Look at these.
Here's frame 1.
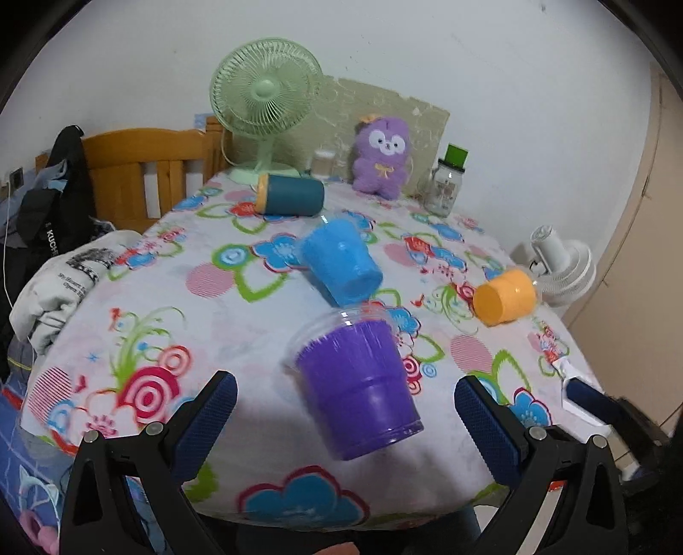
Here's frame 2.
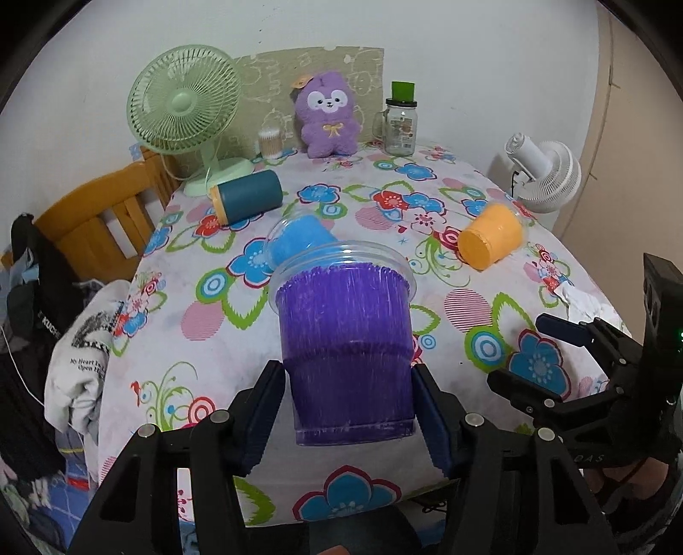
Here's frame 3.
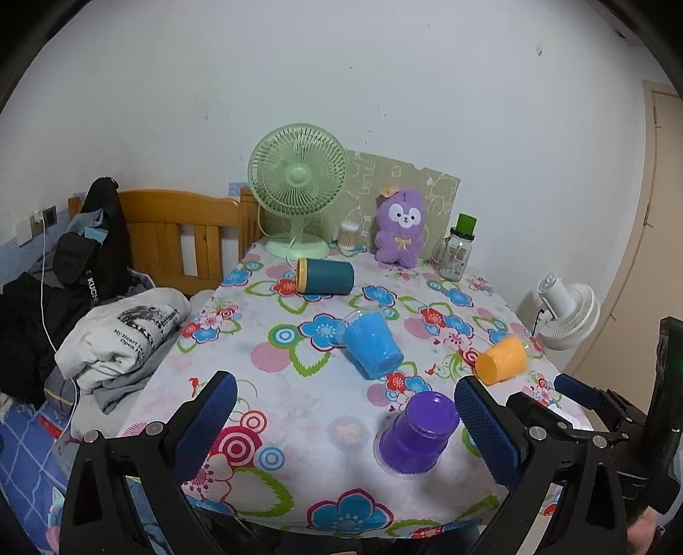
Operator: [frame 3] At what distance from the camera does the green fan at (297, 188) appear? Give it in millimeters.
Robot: 508 mm
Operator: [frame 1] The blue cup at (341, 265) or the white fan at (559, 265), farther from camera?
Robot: the white fan
